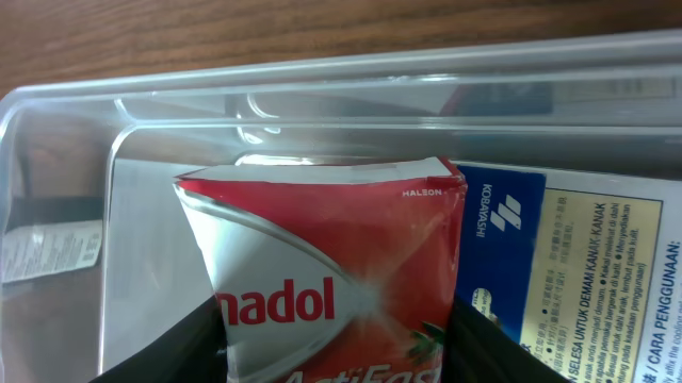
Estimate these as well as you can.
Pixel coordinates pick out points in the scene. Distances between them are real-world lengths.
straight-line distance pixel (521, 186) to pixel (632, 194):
2.7 centimetres.
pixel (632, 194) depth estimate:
9.3 centimetres.
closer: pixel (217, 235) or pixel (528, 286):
Pixel (217, 235).
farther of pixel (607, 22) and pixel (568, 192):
Pixel (607, 22).
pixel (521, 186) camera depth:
10.4 centimetres.
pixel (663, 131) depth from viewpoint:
11.1 centimetres.
